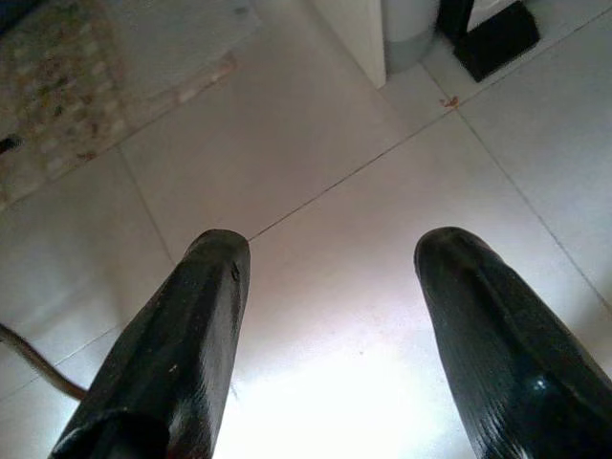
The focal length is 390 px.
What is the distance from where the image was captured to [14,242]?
843mm

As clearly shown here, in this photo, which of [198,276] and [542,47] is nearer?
[198,276]

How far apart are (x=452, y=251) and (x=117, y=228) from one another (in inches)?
32.47

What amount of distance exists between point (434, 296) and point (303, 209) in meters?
0.595

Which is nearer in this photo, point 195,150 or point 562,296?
point 562,296

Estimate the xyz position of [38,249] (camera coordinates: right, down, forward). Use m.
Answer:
(-0.580, 0.048, 0.828)

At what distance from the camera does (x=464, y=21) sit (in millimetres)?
589

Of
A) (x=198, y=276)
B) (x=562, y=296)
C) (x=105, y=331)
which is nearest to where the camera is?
(x=198, y=276)

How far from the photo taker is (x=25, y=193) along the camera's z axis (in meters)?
0.847

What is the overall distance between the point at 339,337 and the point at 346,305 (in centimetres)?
5.2

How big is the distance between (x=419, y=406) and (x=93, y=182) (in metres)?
0.757

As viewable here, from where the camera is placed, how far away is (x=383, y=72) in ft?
2.098

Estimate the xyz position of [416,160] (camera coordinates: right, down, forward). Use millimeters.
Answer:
(179, -111, 648)

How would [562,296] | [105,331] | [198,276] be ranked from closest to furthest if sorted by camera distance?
[198,276] < [562,296] < [105,331]

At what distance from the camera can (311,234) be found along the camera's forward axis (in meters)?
0.671

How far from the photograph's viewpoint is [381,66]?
62.1 centimetres

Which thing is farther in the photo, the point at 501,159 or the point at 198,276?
the point at 501,159

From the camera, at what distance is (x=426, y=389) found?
0.596 meters

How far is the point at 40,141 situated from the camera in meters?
0.850

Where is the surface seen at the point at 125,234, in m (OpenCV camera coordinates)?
(-0.372, 0.016, 0.786)

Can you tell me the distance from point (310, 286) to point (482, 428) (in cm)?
59.1

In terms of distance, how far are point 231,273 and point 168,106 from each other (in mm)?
803

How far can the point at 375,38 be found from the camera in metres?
0.547
